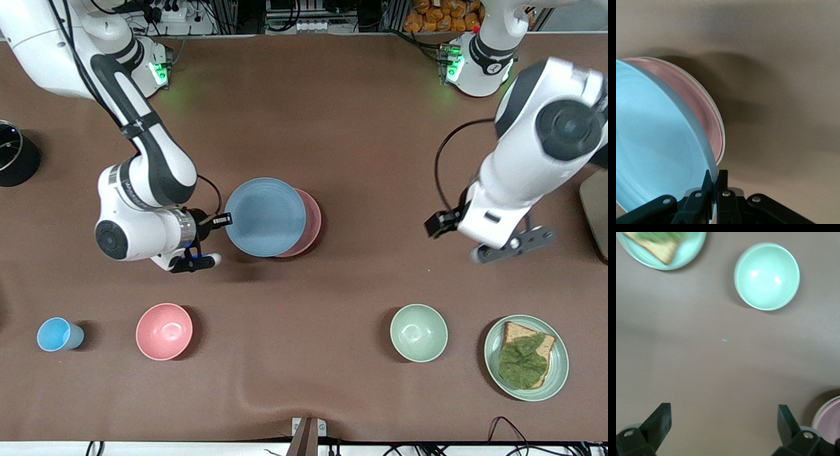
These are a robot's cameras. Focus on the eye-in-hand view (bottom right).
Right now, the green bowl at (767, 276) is 348 millimetres from the gripper tips.
